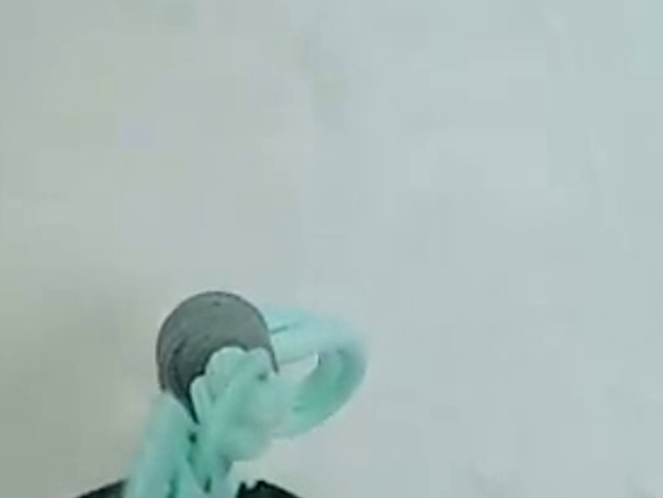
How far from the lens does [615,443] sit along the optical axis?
0.964 feet

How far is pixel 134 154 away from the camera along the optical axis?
13.14 inches

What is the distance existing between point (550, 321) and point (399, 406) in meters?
0.047

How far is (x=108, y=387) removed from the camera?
1.039 feet

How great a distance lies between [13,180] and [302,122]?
9.2cm

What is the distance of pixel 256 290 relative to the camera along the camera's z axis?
0.318 metres

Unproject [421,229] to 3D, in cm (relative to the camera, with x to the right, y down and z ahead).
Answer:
(2.5, -0.5, 31.5)

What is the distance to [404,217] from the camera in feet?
1.039

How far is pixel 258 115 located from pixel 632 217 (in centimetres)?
11.0

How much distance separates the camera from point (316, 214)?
1.051 feet

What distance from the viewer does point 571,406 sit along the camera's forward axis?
0.298m

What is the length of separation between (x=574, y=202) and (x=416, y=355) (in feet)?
0.196

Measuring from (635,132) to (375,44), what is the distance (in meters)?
0.077

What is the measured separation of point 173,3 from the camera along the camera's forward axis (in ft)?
1.130

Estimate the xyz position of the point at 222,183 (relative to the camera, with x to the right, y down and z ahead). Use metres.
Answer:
(-0.033, -0.020, 0.327)

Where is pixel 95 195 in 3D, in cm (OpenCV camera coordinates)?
(-7.2, -1.7, 33.3)

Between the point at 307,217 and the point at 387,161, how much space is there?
0.091 ft

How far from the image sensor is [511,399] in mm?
300
